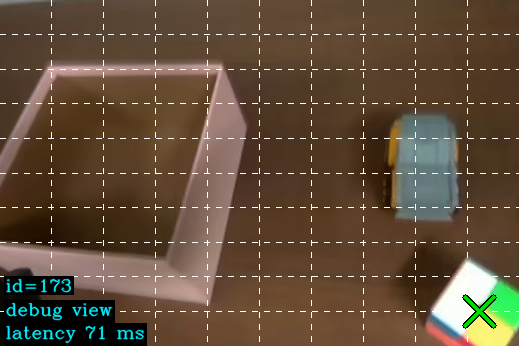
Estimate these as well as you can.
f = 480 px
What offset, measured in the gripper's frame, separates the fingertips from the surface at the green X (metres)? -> 0.143 metres to the right / 0.189 metres down / 0.176 metres forward
